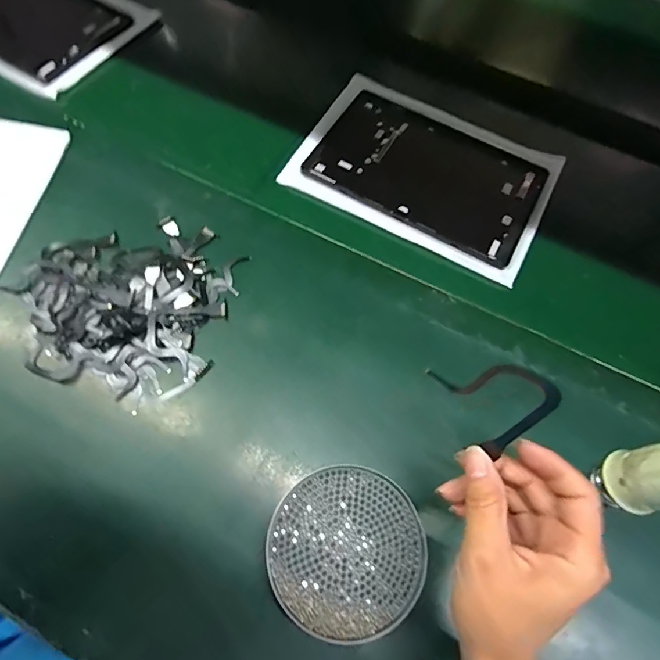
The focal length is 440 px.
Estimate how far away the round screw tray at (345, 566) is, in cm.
31.8
